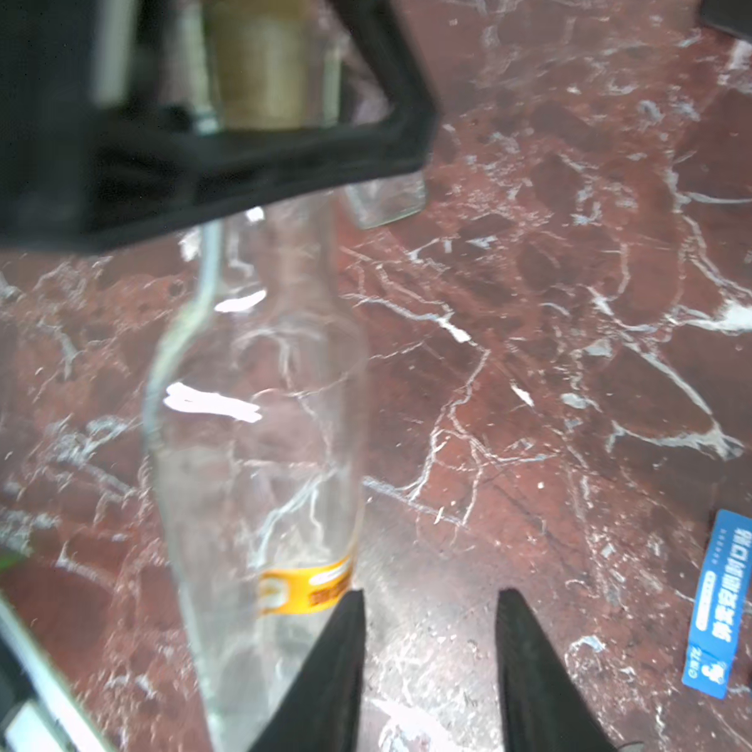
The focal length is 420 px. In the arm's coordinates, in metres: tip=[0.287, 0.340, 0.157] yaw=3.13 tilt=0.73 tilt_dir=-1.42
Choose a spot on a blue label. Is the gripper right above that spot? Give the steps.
Blue label: at (729, 562)
Going straight down, the gripper lands at: (467, 539)
Offset right in the image: about 0.130 m
Offset up in the image: about -0.006 m
Image right, in the arm's axes = (cos(yaw), sin(yaw)) = (cos(3.13), sin(3.13)) = (-1.000, 0.012)
Image up, in the arm's axes = (-sin(yaw), cos(yaw)) = (-0.012, -1.000)
Move = offset right * image right + offset up * image up = 0.130 * (-1.000, 0.012) + (-0.006) * (-0.012, -1.000) = (-0.130, 0.008) m
Goal = tip + move = (0.287, 0.340) + (-0.130, 0.008) = (0.157, 0.348) m
Length of the move = sqrt((-0.130)^2 + 0.008^2) = 0.130 m
Lined up (within 0.02 m)? 0.130 >= 0.02, so no
